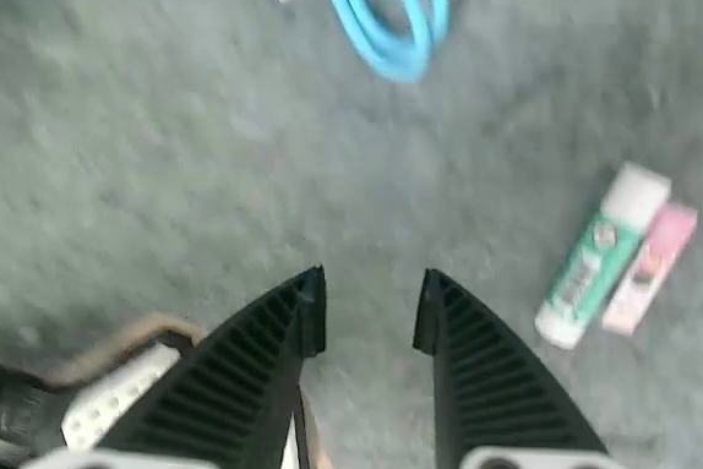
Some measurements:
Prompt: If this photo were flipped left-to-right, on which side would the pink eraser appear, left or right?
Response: Left.

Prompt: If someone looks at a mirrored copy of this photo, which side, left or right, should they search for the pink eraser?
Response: Left.

